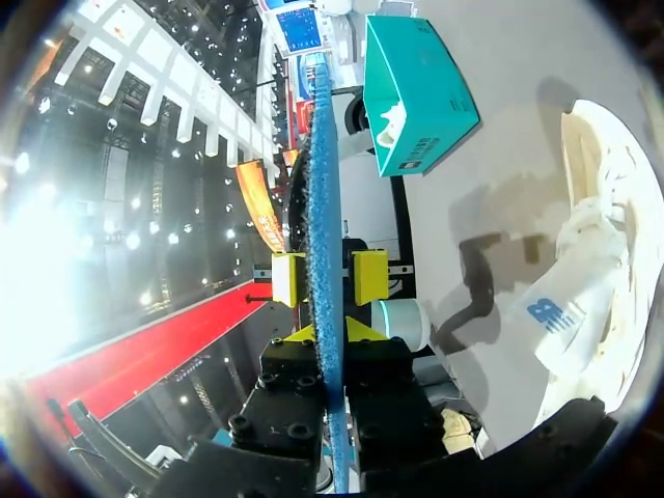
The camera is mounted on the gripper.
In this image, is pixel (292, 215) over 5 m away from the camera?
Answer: no
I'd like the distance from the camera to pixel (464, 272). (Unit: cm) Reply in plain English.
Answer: Pixel (464, 272) lies at roughly 44.2 cm from the camera.
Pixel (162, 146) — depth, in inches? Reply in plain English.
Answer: The range from the camera to pixel (162, 146) is 154.8 in.
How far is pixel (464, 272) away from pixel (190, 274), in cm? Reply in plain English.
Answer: distance from pixel (464, 272) to pixel (190, 274) is roughly 599.6 cm
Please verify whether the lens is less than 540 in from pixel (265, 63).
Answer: yes
